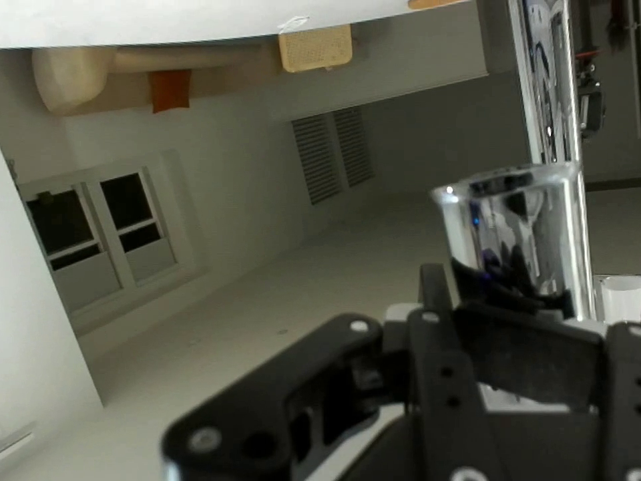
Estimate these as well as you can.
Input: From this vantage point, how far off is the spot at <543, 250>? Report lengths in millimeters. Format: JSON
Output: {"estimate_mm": 131}
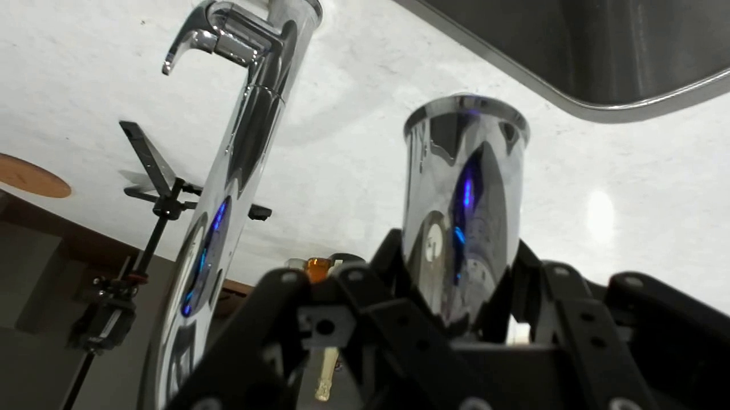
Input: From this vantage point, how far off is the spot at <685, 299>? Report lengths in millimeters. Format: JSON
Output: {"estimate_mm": 111}
